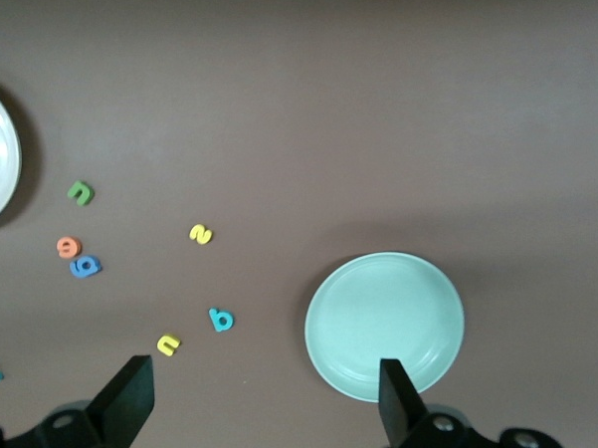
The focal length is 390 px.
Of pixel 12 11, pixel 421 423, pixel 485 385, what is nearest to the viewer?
pixel 421 423

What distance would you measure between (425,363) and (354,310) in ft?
0.387

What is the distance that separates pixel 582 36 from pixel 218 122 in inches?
17.51

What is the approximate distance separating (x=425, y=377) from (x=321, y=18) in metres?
0.463

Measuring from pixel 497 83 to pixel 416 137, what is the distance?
4.53 inches

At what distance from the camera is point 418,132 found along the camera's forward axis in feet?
1.541

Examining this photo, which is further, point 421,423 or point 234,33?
point 234,33

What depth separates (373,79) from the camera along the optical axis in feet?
1.511

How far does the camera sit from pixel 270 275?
0.491 metres

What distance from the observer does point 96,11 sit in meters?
0.447

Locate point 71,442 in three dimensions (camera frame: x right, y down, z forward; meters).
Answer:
(-0.058, 0.056, 0.097)

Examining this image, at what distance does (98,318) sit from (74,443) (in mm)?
455

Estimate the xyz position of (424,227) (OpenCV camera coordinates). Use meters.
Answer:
(0.158, 0.004, 0.485)

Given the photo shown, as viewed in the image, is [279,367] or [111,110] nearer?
[111,110]

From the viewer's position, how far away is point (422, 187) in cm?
47.9

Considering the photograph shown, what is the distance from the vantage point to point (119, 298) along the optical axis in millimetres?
493

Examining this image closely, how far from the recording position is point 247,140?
46.8 centimetres

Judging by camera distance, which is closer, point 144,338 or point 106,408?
point 106,408

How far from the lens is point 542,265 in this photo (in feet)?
1.619

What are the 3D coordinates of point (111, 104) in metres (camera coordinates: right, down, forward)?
(-0.226, -0.145, 0.461)

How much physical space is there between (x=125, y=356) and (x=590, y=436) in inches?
25.14

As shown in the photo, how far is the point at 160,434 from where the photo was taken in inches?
20.48

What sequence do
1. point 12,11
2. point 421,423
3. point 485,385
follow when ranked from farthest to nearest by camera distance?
point 485,385, point 12,11, point 421,423
